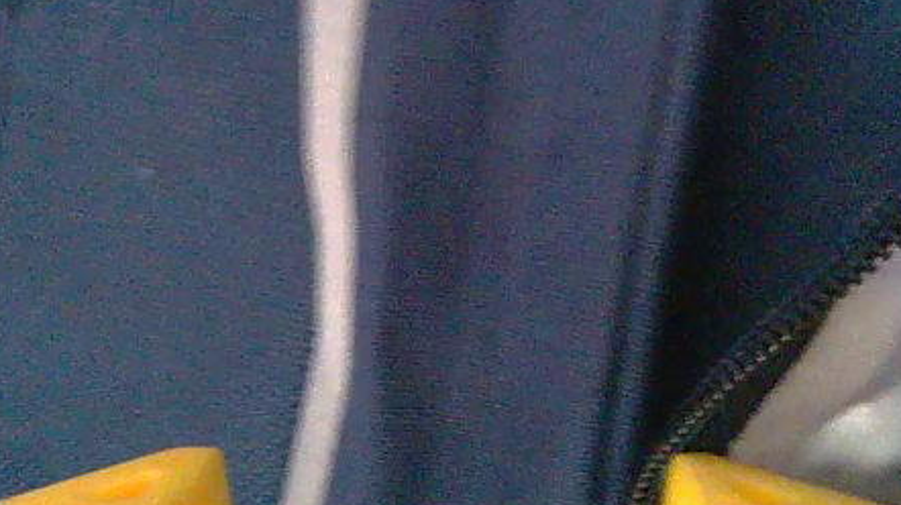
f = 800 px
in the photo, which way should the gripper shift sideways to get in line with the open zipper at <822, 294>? Right.
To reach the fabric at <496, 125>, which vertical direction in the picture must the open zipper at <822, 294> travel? Up.
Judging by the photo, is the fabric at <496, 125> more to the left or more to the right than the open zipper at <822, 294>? Left.
